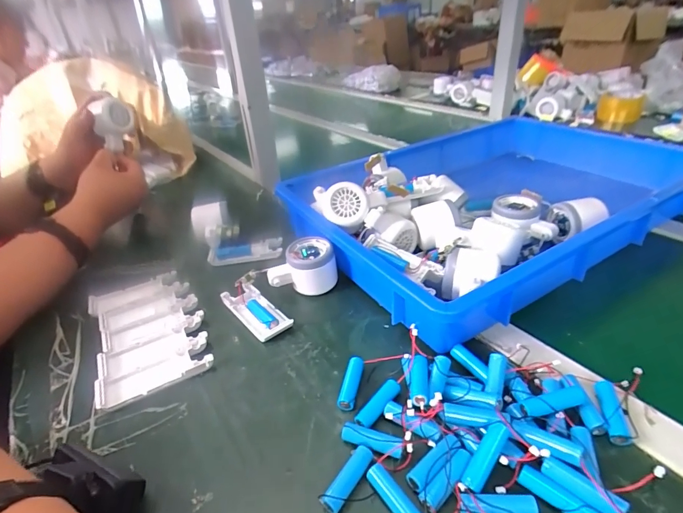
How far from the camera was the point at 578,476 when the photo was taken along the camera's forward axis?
262mm

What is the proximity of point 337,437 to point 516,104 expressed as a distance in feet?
3.41

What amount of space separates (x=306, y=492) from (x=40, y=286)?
0.43 metres

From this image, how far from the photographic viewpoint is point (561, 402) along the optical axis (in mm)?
305

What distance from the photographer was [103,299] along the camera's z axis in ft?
1.63

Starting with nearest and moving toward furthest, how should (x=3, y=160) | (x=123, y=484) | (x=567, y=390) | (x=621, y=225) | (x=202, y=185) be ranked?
1. (x=123, y=484)
2. (x=567, y=390)
3. (x=621, y=225)
4. (x=202, y=185)
5. (x=3, y=160)

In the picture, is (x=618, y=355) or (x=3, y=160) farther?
(x=3, y=160)

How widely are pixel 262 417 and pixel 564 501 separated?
0.23 m

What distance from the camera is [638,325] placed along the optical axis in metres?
0.79

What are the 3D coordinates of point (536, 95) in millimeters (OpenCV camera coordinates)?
(529, -435, 1060)

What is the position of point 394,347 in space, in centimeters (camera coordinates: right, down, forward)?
(5.3, 9.1, 38.8)

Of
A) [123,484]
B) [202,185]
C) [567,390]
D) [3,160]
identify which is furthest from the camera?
[3,160]

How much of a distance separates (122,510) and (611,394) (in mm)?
382

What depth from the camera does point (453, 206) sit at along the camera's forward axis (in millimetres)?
516

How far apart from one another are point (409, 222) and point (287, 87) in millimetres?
1742

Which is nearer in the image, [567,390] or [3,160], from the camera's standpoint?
[567,390]

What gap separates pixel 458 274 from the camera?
1.488ft

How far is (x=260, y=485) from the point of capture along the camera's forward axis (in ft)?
0.98

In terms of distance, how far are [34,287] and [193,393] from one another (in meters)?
0.28

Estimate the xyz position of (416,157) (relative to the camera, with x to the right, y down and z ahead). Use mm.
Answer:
(137, -179, 708)

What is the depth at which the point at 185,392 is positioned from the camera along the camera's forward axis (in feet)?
1.22

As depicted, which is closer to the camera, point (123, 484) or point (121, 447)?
point (123, 484)

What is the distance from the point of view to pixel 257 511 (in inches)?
11.22
